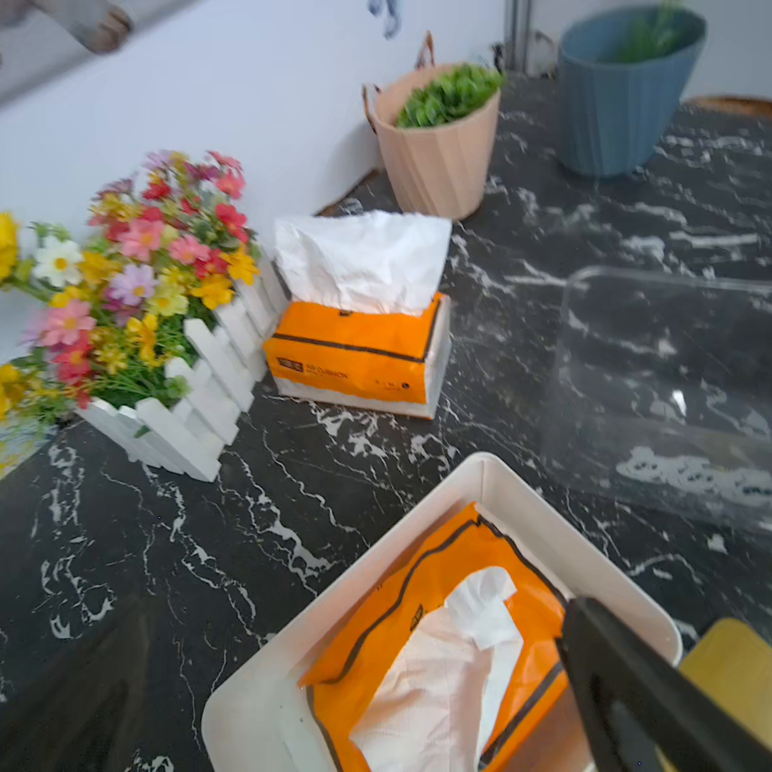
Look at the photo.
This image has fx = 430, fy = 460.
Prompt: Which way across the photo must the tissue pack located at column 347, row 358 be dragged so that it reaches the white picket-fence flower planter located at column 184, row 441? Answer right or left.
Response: Left

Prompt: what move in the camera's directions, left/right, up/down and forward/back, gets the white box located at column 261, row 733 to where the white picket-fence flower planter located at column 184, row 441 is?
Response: Left: 3.4 in / up: 6.1 in / forward: 3.6 in

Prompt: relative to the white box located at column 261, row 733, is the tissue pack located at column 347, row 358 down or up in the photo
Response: Up

